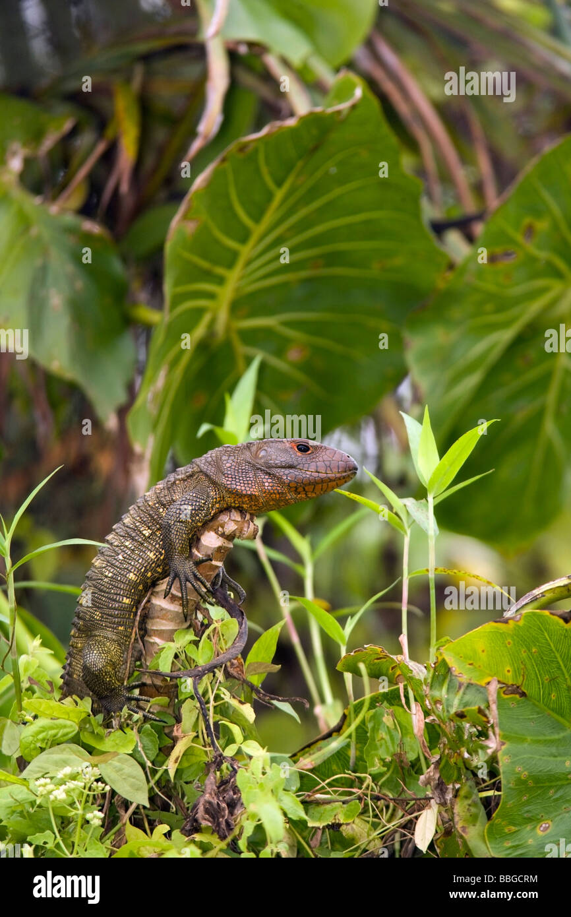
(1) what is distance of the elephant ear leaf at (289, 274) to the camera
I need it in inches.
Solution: The camera is 42.6 in from the elephant ear leaf at (289, 274).
